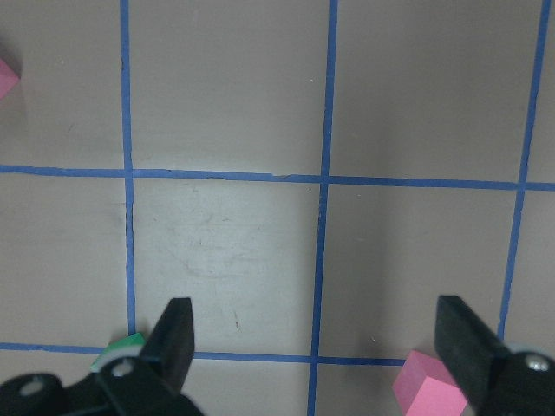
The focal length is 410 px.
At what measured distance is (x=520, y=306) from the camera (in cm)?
51.7

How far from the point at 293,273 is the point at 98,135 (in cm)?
29.1

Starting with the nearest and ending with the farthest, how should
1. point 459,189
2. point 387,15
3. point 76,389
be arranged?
point 76,389 → point 387,15 → point 459,189

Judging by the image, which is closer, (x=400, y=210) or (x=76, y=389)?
(x=76, y=389)

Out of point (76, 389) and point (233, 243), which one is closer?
point (76, 389)

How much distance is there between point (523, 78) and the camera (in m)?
0.470

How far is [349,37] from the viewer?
465 mm

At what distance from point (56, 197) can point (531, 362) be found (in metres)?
0.529

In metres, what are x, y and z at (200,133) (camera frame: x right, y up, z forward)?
(-0.100, 0.087, 0.485)

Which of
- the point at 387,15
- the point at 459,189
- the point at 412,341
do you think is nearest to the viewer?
the point at 387,15

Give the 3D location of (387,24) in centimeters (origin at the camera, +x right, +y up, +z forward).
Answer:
(11.7, 20.8, 46.2)

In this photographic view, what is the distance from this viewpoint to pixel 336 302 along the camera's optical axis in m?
0.519

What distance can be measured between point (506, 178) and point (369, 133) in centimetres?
17.5

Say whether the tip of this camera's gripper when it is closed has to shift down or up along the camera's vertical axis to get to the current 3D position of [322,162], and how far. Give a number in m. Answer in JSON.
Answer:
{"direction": "up", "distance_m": 0.092}

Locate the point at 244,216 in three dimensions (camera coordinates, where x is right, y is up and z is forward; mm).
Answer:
(-49, -12, 501)

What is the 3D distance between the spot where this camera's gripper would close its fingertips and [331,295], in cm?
36.9

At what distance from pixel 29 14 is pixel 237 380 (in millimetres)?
514

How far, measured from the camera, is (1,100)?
48.0 cm

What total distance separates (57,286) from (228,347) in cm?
23.3

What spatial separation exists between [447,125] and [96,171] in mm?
426

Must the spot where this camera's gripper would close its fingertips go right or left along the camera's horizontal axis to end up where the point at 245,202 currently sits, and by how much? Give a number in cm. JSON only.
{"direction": "left", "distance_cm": 5.9}

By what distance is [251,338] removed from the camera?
528 millimetres

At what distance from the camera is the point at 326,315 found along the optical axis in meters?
0.522

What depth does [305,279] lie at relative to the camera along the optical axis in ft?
1.687

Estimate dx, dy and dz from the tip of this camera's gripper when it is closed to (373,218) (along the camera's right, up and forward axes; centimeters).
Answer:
(9.8, 2.3, 34.1)

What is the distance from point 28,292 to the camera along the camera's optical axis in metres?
0.521
